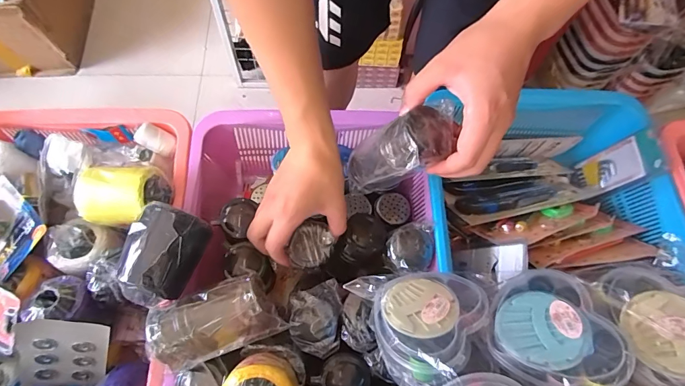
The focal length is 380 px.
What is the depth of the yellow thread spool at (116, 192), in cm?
44.3
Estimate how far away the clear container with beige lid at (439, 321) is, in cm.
34.7
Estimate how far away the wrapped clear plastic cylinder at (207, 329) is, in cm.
39.8
